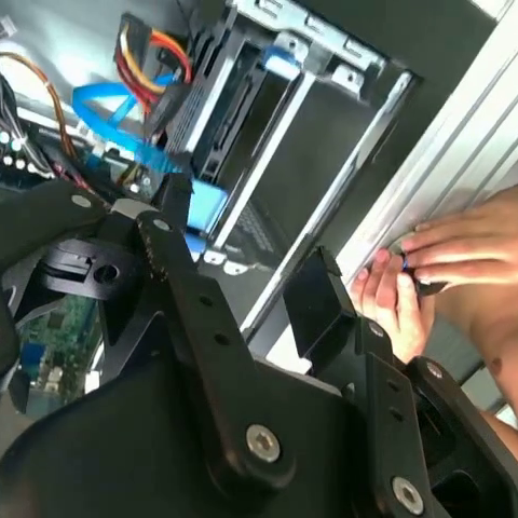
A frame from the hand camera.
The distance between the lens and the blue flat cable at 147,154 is 7.4 inches.
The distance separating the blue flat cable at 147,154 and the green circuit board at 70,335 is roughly 12.5 inches.
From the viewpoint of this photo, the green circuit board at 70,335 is 17.8 inches away.
